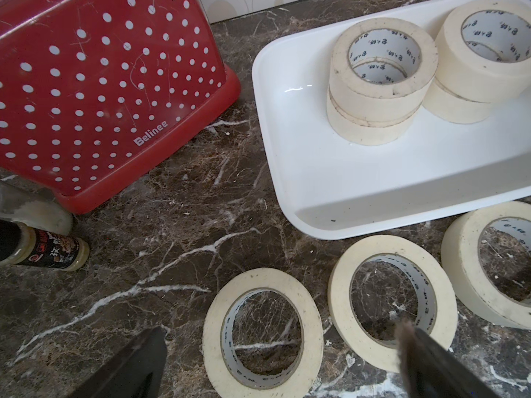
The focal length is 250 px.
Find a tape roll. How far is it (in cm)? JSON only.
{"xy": [261, 395], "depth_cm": 21.6}
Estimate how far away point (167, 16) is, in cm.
23.4
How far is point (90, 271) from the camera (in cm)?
30.5
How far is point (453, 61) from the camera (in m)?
0.278
